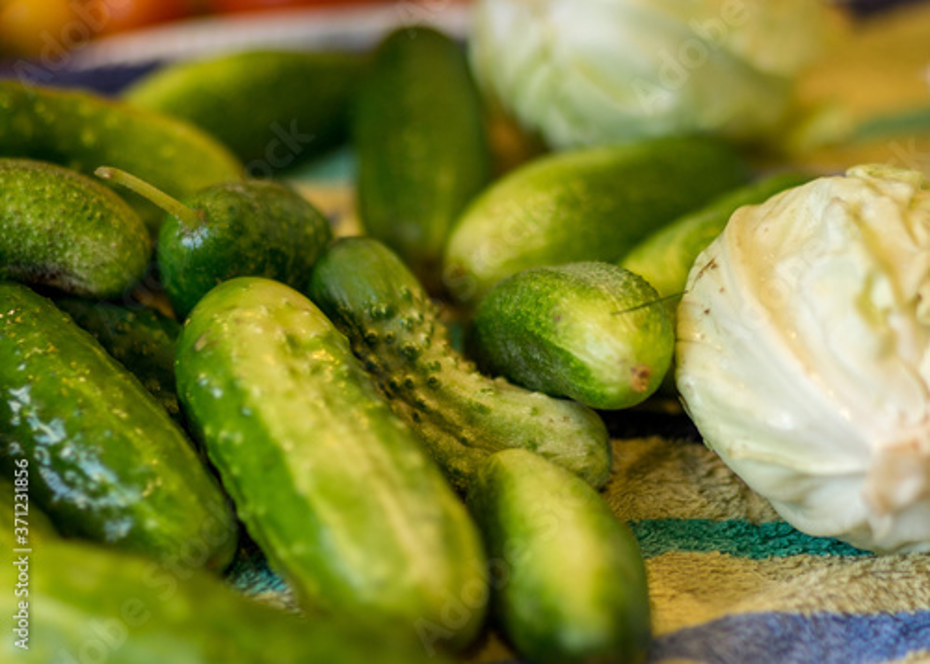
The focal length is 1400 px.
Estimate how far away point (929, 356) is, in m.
0.31
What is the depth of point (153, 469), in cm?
31.2
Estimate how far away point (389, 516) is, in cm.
28.8
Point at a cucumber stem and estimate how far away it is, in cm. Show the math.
Location: (151, 194)
Opposite edges: (99, 168), (201, 222)
Size in pixels = √((201 − 99)² + (222 − 168)²) = 115 px
Physical size ≈ 2.9 cm
Distance from the camera = focal length × physical size / size in pixels = 1400 × 2.9 / 115 = 35.3 cm
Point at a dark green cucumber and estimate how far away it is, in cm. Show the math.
Location: (326, 464)
Opposite edges: (203, 300), (460, 642)
Size in pixels = √((460 − 203)² + (642 − 300)²) = 428 px
Physical size ≈ 9.2 cm
Distance from the camera = focal length × physical size / size in pixels = 1400 × 9.2 / 428 = 30.1 cm
